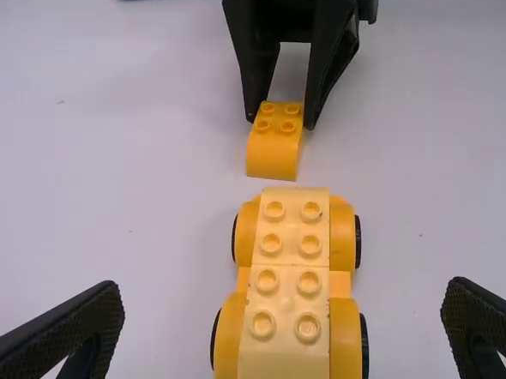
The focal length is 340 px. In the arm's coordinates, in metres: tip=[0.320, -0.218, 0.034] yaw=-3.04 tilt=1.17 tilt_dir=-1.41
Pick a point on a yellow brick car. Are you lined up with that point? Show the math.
Yellow brick car: pixel (290, 323)
Going straight down, the gripper lands at: (296, 330)
Offset right in the image ≈ -0.003 m
Offset up in the image ≈ 0.002 m
Image right, in the arm's axes = (cos(yaw), sin(yaw)) = (cos(-3.04), sin(-3.04)) = (-0.995, -0.101)
Image up, in the arm's axes = (-sin(yaw), cos(yaw)) = (0.101, -0.995)
Move = offset right × image right + offset up × image up = -0.003 × (-0.995, -0.101) + 0.002 × (0.101, -0.995) = (0.003, -0.002) m
Goal = tip + move = (0.320, -0.218) + (0.003, -0.002) = (0.323, -0.220) m
Distance to move = √(0.003² + (-0.002)²) = 0.004 m
Lined up (within 0.02 m)? 0.004 < 0.02, so yes
